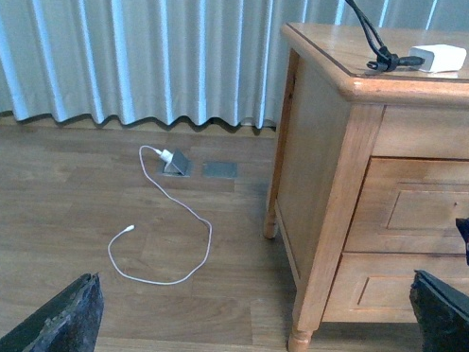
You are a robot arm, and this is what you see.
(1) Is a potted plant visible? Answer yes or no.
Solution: no
(2) Give the straight-line distance between the charger at (438, 57) and the tool tip.
Solution: 17.1 inches
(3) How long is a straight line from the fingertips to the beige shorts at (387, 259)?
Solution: This photo doesn't show any beige shorts.
